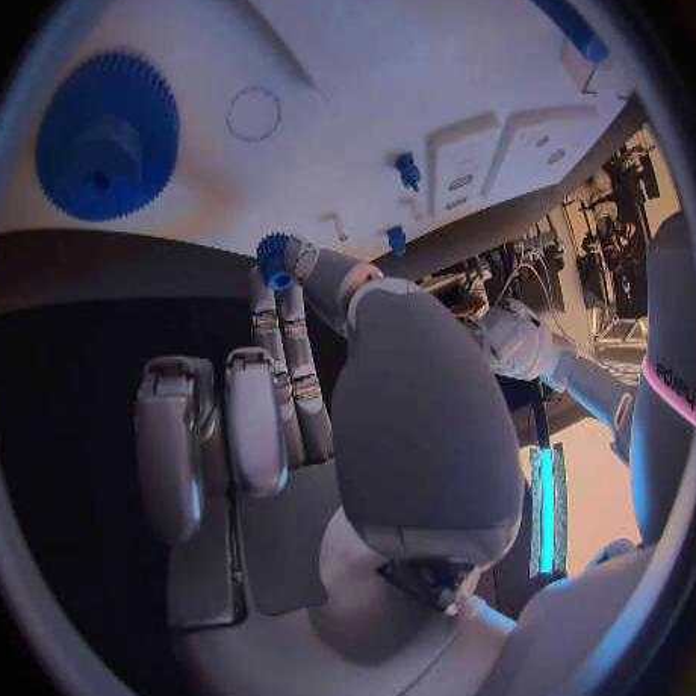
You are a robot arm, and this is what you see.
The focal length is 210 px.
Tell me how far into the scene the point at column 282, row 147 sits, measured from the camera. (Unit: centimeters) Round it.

8 cm.

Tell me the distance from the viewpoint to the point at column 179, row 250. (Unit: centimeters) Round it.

11 cm.

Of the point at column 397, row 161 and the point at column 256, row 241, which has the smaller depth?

The point at column 397, row 161.

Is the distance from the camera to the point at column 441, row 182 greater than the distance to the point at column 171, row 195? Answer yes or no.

Yes.

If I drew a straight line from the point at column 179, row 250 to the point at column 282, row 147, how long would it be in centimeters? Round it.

10 cm.

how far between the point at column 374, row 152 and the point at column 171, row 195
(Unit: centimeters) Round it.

12 cm.

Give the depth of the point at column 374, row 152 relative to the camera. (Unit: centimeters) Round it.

11 cm.

